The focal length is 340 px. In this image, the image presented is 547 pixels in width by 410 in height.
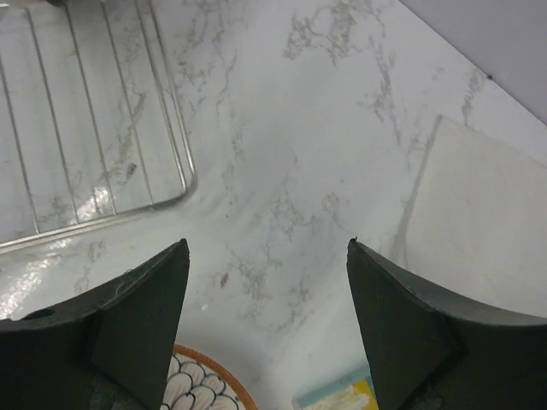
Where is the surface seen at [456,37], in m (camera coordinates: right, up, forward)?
(0.199, 0.181, 0.355)

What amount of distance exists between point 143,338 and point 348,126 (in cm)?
28.5

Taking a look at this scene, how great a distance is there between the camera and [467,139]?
34.7 cm

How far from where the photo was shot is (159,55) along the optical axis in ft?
1.027

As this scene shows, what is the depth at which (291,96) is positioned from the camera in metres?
0.328

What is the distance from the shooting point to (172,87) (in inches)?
12.26

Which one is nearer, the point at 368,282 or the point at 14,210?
the point at 368,282

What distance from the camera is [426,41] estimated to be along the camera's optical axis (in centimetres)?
35.7

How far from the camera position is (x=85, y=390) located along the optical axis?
73 mm

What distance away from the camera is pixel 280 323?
301 millimetres

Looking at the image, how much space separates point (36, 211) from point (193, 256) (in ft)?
0.455

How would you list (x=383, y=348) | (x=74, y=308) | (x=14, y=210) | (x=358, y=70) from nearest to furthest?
(x=74, y=308) → (x=383, y=348) → (x=14, y=210) → (x=358, y=70)

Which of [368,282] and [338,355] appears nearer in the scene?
[368,282]

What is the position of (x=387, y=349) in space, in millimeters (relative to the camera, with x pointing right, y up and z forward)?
(35, -44, 100)

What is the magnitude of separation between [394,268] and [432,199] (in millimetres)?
252

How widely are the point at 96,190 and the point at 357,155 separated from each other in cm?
24.5

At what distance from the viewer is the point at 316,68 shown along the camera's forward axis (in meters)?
0.335

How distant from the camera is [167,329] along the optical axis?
119 mm

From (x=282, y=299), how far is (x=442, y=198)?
0.186 meters

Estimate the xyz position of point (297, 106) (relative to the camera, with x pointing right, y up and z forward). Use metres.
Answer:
(0.024, 0.097, 0.327)

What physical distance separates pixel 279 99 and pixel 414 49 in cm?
16.1

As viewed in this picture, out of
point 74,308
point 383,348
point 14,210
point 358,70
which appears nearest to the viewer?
point 74,308

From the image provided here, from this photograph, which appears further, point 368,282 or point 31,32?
point 31,32
